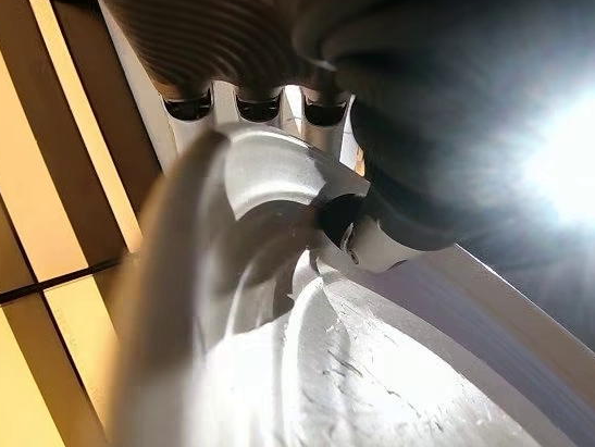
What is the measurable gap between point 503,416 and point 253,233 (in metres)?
0.161

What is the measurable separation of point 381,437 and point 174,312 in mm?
111

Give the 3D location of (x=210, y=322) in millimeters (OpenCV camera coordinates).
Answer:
(-35, 39, 132)

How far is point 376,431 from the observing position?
0.152 m

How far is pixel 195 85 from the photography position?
0.403 ft

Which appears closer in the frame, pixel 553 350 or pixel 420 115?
pixel 420 115

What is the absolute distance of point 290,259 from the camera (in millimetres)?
172

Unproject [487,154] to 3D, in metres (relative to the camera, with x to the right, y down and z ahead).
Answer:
(0.041, -0.014, 0.076)

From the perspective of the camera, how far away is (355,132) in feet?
0.280

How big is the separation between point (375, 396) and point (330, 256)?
0.072 meters

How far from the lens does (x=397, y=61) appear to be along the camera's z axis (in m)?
0.067

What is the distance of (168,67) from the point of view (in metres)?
0.114

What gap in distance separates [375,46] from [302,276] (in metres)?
0.123

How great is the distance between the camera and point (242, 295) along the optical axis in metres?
0.149

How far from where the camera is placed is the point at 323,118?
15.3cm

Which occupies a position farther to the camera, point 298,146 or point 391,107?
point 298,146

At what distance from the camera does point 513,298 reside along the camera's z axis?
162 mm

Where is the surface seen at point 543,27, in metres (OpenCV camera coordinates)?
(0.037, -0.029, 0.055)

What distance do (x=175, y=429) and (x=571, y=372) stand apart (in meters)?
0.200

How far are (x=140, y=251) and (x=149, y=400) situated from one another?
50 mm
